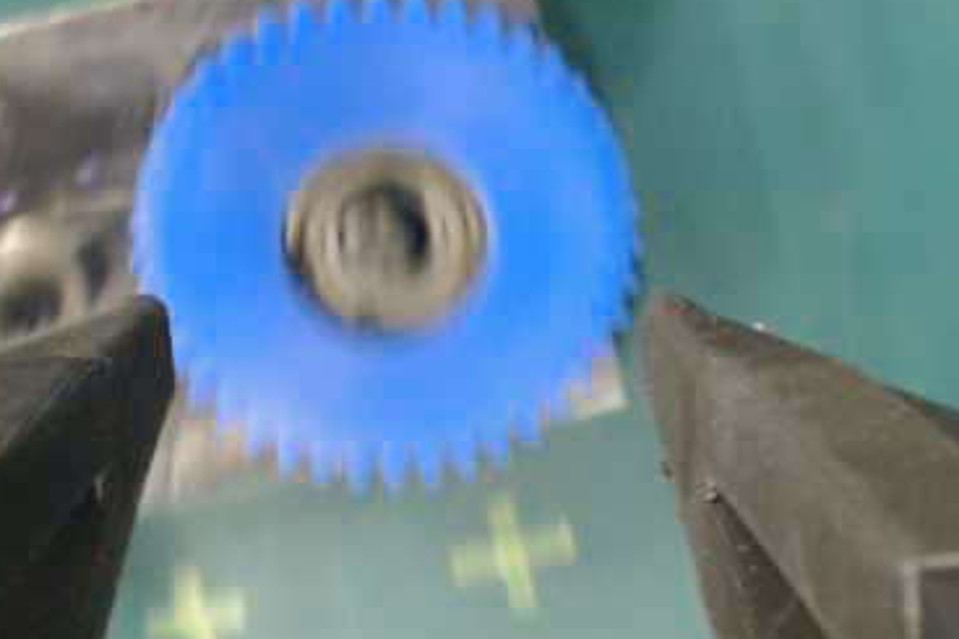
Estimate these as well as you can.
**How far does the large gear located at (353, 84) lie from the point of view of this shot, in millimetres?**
Approximately 286 millimetres.

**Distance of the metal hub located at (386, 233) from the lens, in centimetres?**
Approximately 29.3 centimetres.

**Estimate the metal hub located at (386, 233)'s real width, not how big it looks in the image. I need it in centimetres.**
Approximately 3.3 centimetres.

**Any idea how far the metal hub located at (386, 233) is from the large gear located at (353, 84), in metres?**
Approximately 0.026 metres.

